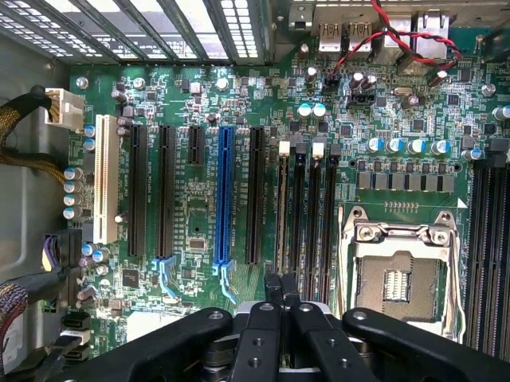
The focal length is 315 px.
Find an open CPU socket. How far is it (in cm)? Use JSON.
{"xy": [397, 275], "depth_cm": 20.4}
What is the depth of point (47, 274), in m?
0.168
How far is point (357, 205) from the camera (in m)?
0.206
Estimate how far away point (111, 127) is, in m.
0.206
